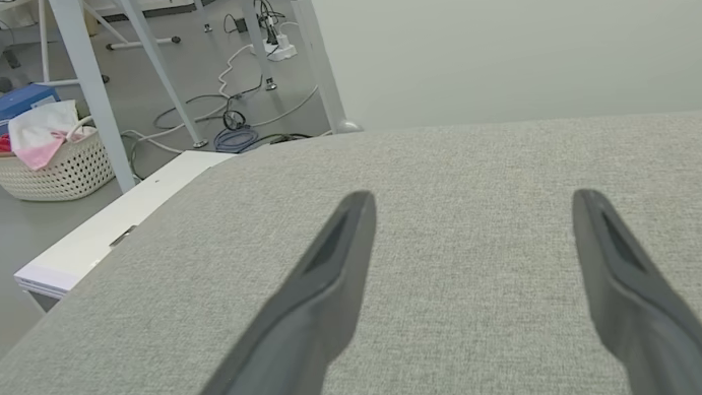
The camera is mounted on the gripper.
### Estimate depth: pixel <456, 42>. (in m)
around 0.61 metres

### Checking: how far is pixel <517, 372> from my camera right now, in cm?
around 20 centimetres

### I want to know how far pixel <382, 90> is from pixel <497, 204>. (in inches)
around 17 inches

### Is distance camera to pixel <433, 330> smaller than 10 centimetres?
no

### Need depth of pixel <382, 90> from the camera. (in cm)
around 69 centimetres

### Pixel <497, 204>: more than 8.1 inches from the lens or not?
yes

